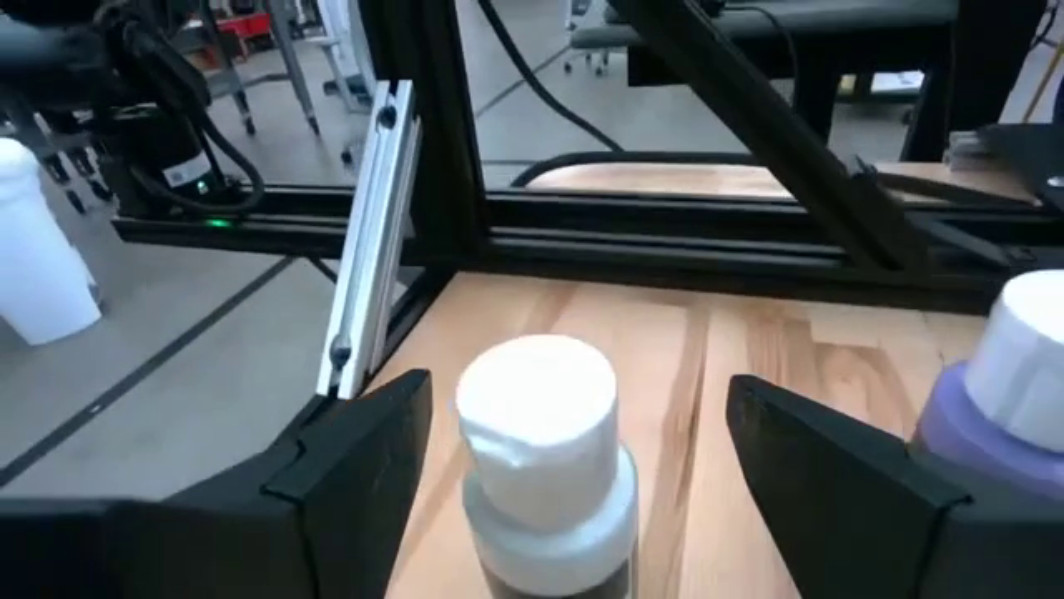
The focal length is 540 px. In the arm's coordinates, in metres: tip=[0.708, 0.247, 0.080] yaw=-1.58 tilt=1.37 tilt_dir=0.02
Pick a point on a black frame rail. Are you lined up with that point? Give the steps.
Black frame rail: pixel (501, 225)
Where the gripper would land if lowered straight down: (585, 394)
Offset right in the image: about -0.040 m
Offset up in the image: about 0.233 m
Image right, in the arm's axes = (cos(yaw), sin(yaw)) = (cos(-1.58), sin(-1.58)) = (-0.009, -1.000)
Image up, in the arm's axes = (-sin(yaw), cos(yaw)) = (1.000, -0.009)
Move = offset right * image right + offset up * image up = -0.040 * (-0.009, -1.000) + 0.233 * (1.000, -0.009) = (0.233, 0.038) m
New position = tip + move = (0.708, 0.247) + (0.233, 0.038) = (0.941, 0.285) m
Distance to move = sqrt(0.233^2 + 0.038^2) = 0.236 m
Lined up (within 0.02 m)? 0.236 >= 0.02, so no
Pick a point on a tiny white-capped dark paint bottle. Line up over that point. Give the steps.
Tiny white-capped dark paint bottle: pixel (541, 418)
Where the gripper would land if lowered straight down: (585, 394)
Offset right in the image: about -0.008 m
Offset up in the image: about -0.021 m
Image right, in the arm's axes = (cos(yaw), sin(yaw)) = (cos(-1.58), sin(-1.58)) = (-0.009, -1.000)
Image up, in the arm's axes = (-sin(yaw), cos(yaw)) = (1.000, -0.009)
Move = offset right * image right + offset up * image up = -0.008 * (-0.009, -1.000) + (-0.021) * (1.000, -0.009) = (-0.021, 0.008) m
New position = tip + move = (0.708, 0.247) + (-0.021, 0.008) = (0.687, 0.255) m
Distance to move = sqrt((-0.021)^2 + 0.008^2) = 0.022 m
Lined up to begin with (within 0.02 m)? 0.022 >= 0.02, so no
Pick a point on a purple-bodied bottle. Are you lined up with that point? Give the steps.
Purple-bodied bottle: pixel (1018, 391)
Where the gripper would land if lowered straight down: (585, 394)
Offset right in the image: about 0.075 m
Offset up in the image: about -0.011 m
Image right, in the arm's axes = (cos(yaw), sin(yaw)) = (cos(-1.58), sin(-1.58)) = (-0.009, -1.000)
Image up, in the arm's axes = (-sin(yaw), cos(yaw)) = (1.000, -0.009)
Move = offset right * image right + offset up * image up = 0.075 * (-0.009, -1.000) + (-0.011) * (1.000, -0.009) = (-0.012, -0.075) m
New position = tip + move = (0.708, 0.247) + (-0.012, -0.075) = (0.696, 0.172) m
Distance to move = sqrt((-0.012)^2 + (-0.075)^2) = 0.076 m
Lined up (within 0.02 m)? 0.076 >= 0.02, so no
